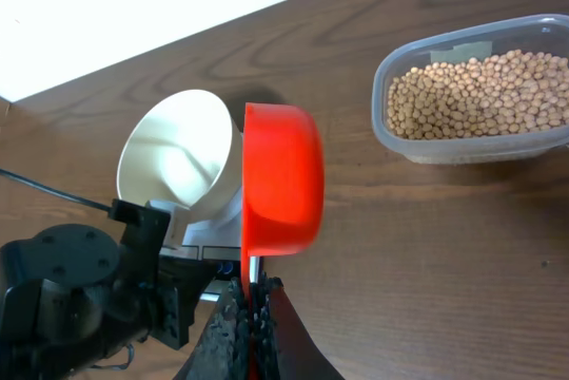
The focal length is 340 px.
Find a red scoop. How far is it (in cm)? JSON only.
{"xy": [283, 181], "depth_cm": 9.2}
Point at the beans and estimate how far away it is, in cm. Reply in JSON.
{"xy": [483, 94], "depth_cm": 29.9}
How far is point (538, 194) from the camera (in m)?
0.29
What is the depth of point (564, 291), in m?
0.26
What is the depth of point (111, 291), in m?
0.23
